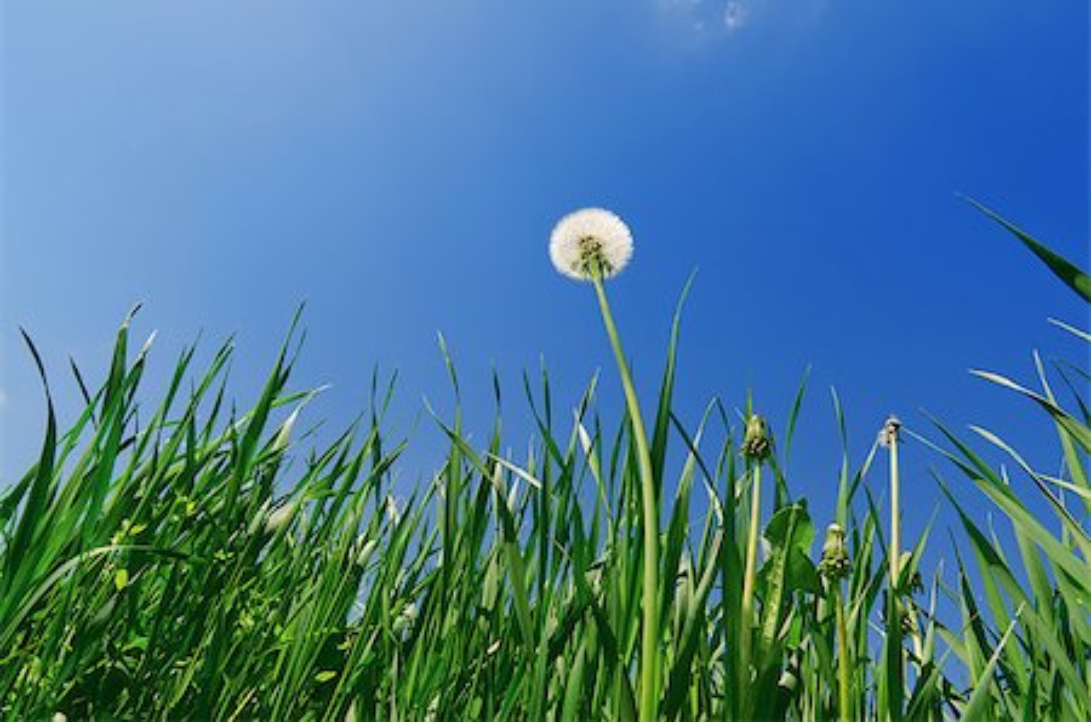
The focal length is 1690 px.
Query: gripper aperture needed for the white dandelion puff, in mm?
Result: Roughly 42 millimeters
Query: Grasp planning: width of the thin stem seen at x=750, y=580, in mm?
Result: Roughly 5 millimeters
